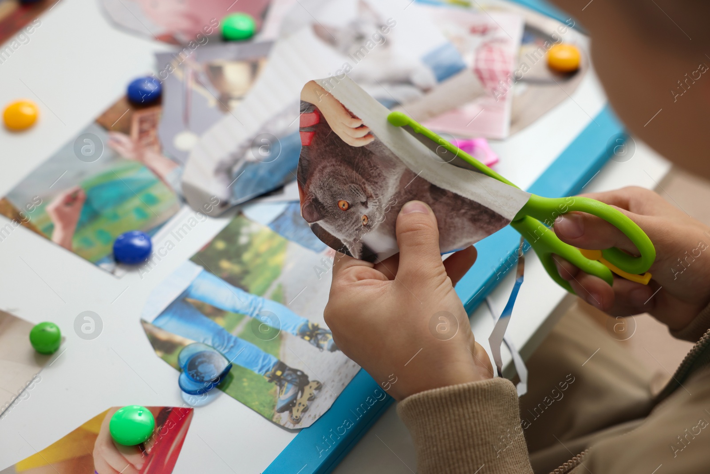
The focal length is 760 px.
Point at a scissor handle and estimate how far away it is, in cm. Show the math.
Pixel: (600, 211)
Edge pixels: (530, 197), (655, 256)
Apparent size = sqrt((655 - 530)^2 + (256 - 197)^2) = 138 px
Physical size ≈ 6.0 cm
Depth = focal length * physical size / apparent size = 760 * 6.0 / 138 = 33.0 cm
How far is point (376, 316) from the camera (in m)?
0.32
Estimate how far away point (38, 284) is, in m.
0.38
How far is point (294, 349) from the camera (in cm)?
36.1
